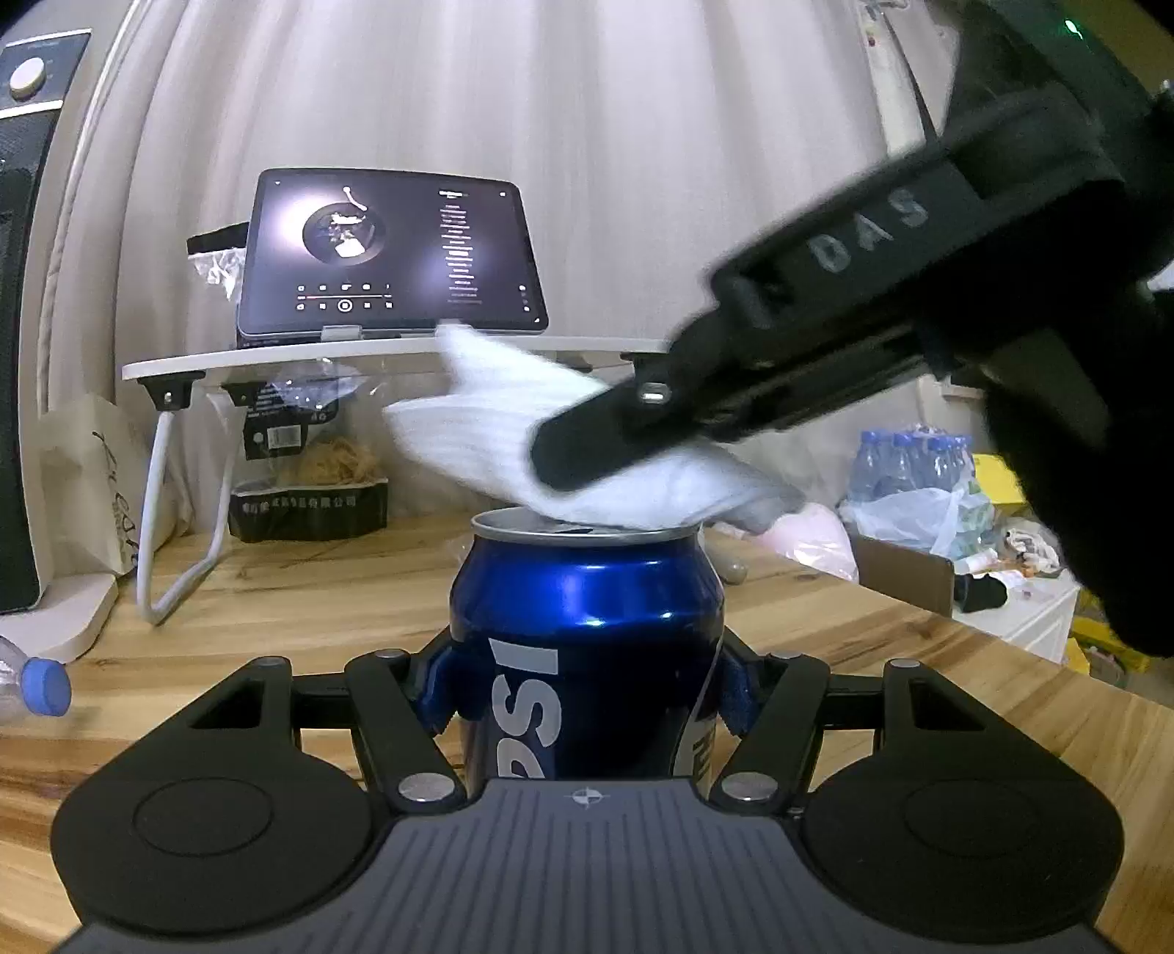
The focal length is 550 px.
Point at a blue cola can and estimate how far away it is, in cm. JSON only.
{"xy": [585, 634], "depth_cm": 10.1}
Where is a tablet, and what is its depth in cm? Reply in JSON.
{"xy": [376, 249], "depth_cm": 38.0}
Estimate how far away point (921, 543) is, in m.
0.71
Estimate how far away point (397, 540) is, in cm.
63.0
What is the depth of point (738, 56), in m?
0.76
